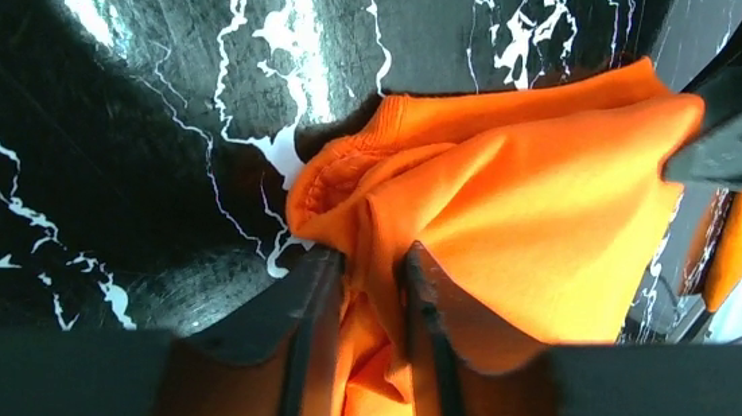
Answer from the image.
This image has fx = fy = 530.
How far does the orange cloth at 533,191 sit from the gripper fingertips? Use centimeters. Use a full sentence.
The separation between the fingertips and the orange cloth at 533,191 measures 6 cm.
